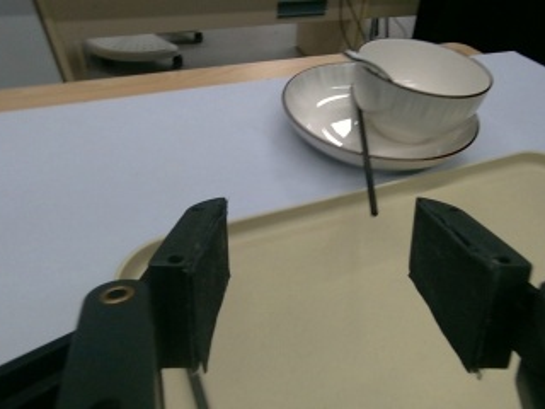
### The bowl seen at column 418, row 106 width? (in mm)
100mm.

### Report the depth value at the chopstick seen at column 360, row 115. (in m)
0.324m.

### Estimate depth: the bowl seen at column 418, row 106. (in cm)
28.1cm.

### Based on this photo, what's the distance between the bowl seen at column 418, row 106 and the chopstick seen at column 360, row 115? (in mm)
55mm.

